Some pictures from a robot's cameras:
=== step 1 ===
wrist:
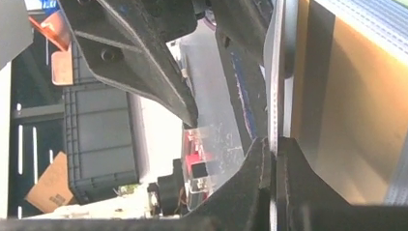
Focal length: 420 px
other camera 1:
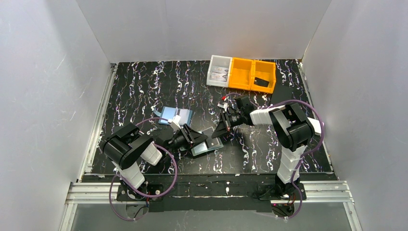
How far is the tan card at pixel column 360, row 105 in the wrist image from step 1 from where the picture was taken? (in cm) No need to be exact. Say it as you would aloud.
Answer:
Twelve centimetres
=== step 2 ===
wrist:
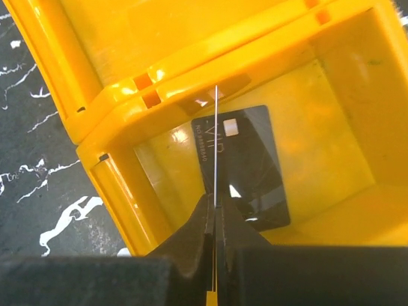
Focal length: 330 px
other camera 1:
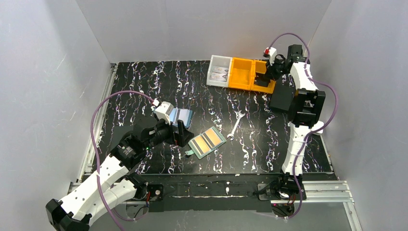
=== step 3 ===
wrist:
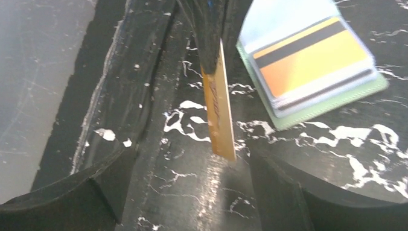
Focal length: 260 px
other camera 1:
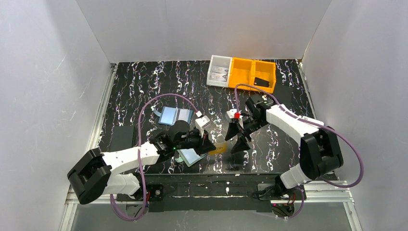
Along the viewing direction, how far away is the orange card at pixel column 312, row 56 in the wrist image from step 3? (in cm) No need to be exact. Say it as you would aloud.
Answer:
Twenty-five centimetres
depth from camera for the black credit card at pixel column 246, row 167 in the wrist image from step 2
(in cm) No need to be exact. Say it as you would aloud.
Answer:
Twenty-two centimetres
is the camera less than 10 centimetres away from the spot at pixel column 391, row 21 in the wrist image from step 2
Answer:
No
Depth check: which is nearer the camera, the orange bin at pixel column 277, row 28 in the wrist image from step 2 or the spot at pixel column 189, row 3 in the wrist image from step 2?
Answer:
The orange bin at pixel column 277, row 28 in the wrist image from step 2
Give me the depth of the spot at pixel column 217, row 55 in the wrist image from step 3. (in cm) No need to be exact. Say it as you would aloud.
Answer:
Fifteen centimetres
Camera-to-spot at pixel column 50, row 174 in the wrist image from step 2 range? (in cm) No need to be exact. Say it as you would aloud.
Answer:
Twenty-three centimetres
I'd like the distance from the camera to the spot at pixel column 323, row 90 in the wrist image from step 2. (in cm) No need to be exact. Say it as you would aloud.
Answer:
Twenty-two centimetres
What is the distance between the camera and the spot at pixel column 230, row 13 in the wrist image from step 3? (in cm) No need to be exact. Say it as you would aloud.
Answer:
Thirteen centimetres
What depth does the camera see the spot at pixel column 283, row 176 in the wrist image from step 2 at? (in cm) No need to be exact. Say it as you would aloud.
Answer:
Twenty-two centimetres
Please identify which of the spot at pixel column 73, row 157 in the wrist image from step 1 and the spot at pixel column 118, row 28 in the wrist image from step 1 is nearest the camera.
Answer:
The spot at pixel column 118, row 28 in the wrist image from step 1
